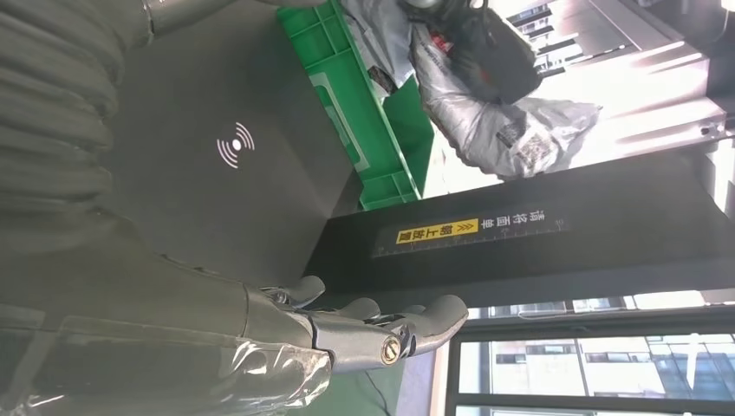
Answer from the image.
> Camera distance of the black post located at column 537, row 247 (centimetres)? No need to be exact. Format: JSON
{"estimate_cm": 35}
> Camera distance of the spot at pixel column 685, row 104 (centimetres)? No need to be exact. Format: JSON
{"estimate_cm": 331}
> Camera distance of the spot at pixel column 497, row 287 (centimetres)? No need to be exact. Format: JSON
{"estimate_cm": 34}
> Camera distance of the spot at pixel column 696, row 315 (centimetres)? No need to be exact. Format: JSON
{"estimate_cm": 256}
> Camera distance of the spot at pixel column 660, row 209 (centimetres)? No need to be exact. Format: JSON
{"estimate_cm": 32}
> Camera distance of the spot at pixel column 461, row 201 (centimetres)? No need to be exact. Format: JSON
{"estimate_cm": 44}
